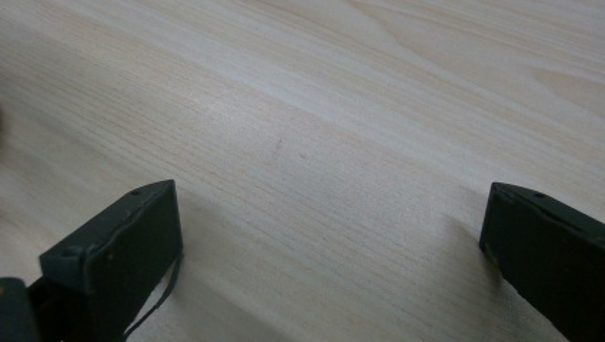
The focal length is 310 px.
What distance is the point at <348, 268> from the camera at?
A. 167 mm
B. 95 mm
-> B. 95 mm
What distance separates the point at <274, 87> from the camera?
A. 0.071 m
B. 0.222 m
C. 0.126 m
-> C. 0.126 m
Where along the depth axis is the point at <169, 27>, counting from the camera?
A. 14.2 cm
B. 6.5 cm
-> A. 14.2 cm
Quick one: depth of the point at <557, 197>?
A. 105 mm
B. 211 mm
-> A. 105 mm
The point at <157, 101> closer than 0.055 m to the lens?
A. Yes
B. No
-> B. No
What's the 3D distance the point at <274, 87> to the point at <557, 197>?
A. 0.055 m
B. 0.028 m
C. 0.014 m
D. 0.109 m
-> D. 0.109 m
